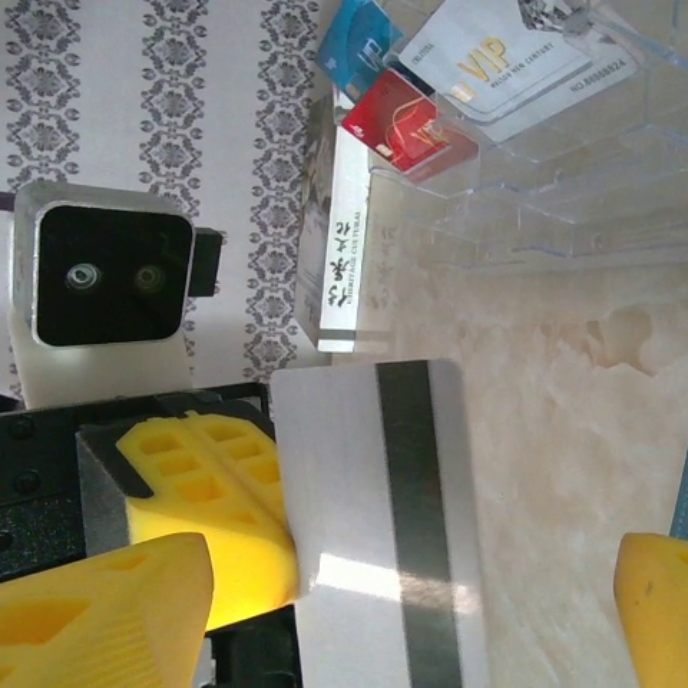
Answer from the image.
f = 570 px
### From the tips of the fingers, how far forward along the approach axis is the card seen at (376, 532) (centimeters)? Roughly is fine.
1cm

